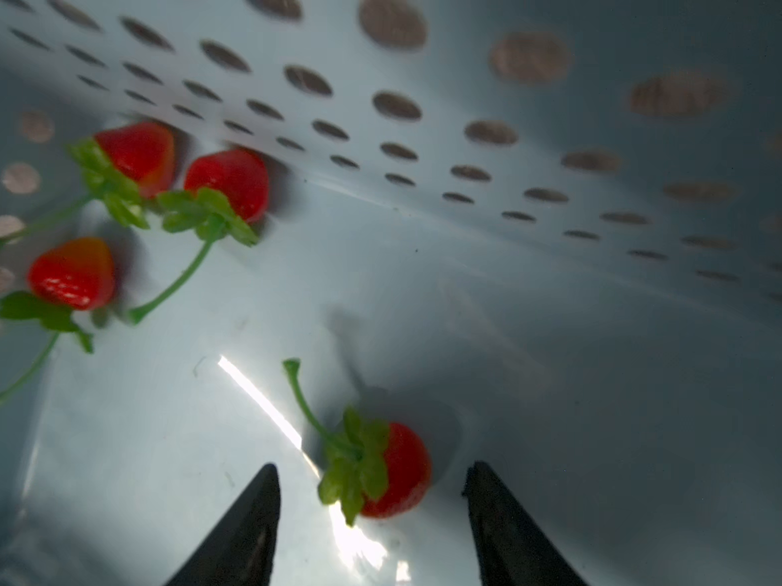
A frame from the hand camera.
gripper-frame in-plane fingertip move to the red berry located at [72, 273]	10cm to the left and 5cm up
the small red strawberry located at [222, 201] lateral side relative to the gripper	left
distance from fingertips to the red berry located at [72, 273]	11cm
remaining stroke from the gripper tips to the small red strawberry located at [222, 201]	3cm
